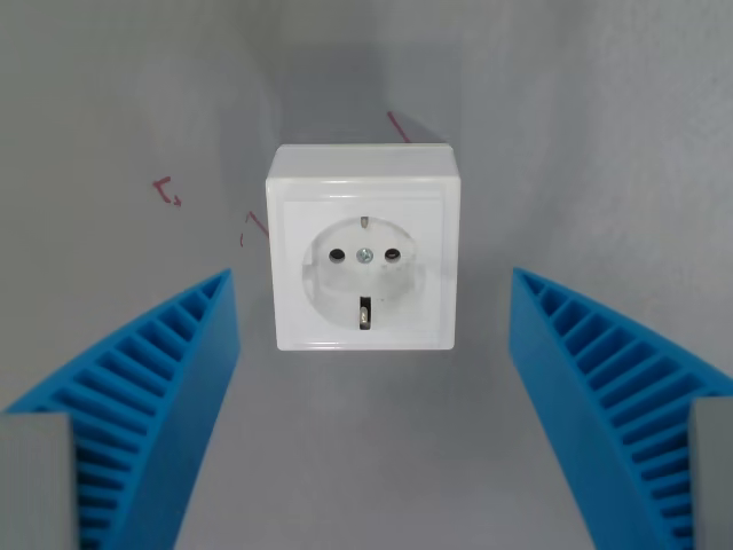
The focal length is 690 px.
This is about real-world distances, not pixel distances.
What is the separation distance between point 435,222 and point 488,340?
0.090 meters

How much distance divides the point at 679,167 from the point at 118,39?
8.10 inches

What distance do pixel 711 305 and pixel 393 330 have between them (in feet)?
0.461

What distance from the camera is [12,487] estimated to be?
8.8 centimetres

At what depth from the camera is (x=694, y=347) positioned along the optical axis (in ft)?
0.950

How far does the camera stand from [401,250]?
0.768 ft

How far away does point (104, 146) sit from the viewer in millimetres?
254

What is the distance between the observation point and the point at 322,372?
0.963 ft

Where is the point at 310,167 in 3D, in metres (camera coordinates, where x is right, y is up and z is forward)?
(-0.019, 0.036, 0.221)

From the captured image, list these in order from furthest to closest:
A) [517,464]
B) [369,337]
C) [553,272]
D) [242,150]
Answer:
[517,464]
[553,272]
[242,150]
[369,337]

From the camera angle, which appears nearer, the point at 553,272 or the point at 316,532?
the point at 553,272

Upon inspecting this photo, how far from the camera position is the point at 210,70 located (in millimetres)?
244

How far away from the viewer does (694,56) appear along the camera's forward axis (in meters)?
0.243

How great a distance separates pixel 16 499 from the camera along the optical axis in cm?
8.8

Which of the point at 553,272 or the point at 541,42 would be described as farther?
the point at 553,272

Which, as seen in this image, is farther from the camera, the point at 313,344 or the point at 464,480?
the point at 464,480

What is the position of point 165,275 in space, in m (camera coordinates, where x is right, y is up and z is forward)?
(-0.081, 0.003, 0.274)

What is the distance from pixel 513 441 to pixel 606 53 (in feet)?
0.542

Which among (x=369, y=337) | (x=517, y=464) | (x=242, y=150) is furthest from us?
(x=517, y=464)

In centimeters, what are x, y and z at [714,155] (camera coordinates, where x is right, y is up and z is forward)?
(12.6, 4.7, 25.6)

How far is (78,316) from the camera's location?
281mm

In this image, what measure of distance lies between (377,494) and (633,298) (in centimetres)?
14.3

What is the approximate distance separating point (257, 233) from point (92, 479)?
176 mm
